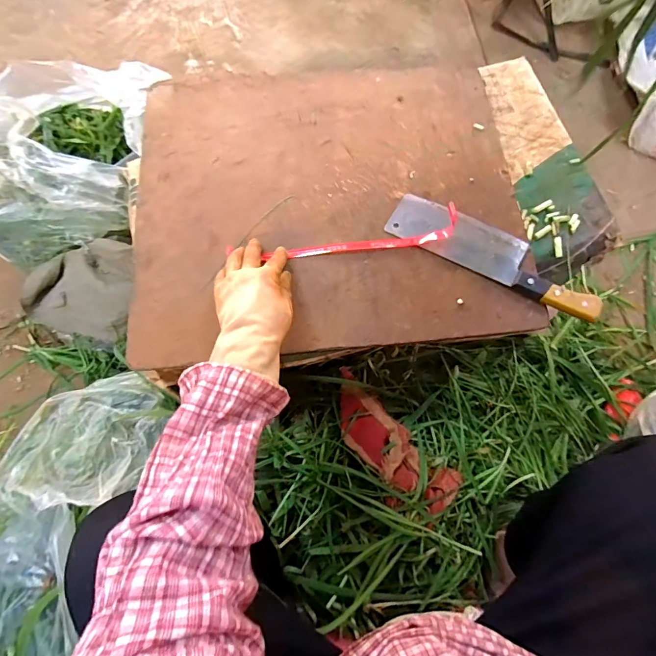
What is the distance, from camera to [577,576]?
44.6cm

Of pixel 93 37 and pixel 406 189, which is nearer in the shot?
pixel 406 189

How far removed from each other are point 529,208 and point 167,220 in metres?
0.50

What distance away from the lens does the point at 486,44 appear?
1082 mm

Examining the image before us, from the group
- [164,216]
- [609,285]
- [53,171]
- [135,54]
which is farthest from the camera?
[135,54]

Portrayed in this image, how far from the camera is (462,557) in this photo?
1.817 ft

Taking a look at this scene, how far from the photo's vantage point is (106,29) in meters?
1.15

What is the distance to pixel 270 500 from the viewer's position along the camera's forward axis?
557mm

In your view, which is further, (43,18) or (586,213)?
(43,18)

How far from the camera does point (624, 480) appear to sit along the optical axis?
0.43 metres

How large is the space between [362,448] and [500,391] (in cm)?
31.3

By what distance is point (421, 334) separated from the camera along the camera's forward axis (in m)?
0.46

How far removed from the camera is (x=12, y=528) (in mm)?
453

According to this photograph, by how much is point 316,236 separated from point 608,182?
0.88 m

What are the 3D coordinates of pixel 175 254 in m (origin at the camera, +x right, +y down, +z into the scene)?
(-0.204, -0.098, 0.502)

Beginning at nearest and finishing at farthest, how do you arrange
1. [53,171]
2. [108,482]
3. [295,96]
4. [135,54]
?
[108,482], [295,96], [53,171], [135,54]

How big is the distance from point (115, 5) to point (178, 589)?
5.312 feet

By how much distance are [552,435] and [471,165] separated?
0.52m

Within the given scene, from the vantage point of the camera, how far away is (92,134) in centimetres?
80.9

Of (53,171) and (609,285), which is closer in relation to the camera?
(53,171)

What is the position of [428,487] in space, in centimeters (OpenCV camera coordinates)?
(14.1, 22.4, 52.7)

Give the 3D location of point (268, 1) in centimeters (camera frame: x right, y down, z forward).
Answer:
(-18.5, -102.3, 117.8)

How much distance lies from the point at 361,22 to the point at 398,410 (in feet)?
3.82
